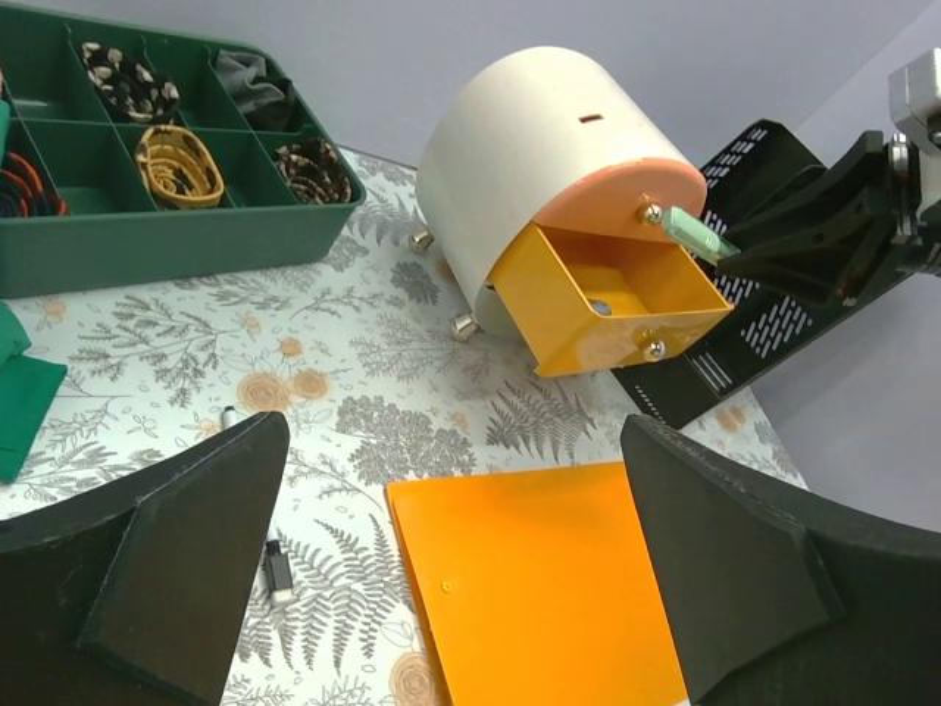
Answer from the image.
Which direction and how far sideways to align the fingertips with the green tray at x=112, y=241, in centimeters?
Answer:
left by 24.0
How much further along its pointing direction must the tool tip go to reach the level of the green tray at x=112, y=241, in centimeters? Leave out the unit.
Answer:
23.1
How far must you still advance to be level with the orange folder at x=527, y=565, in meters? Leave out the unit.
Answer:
0.089
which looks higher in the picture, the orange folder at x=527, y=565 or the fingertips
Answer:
the fingertips
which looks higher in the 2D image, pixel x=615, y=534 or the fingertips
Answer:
the fingertips
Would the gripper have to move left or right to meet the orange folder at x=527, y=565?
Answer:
right
